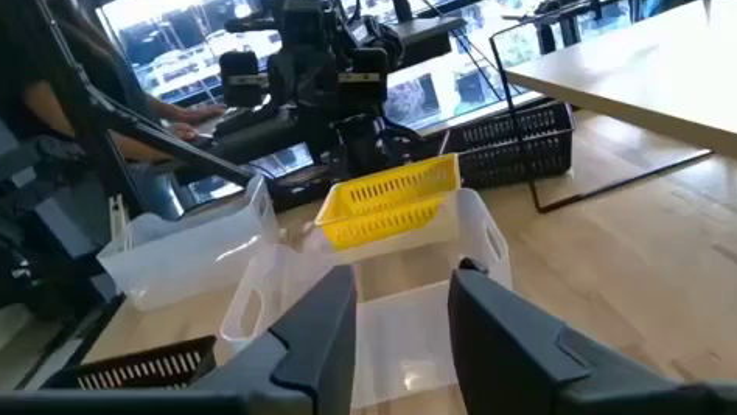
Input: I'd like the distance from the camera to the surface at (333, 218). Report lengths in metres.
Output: 0.557 metres
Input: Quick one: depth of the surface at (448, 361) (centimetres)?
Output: 35.6 centimetres
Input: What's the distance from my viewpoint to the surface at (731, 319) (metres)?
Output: 0.315 metres
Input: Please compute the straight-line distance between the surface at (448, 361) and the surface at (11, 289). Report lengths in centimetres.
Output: 73.8 centimetres
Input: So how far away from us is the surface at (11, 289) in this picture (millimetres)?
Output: 770 millimetres
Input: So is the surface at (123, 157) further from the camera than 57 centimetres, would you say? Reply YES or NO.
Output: YES
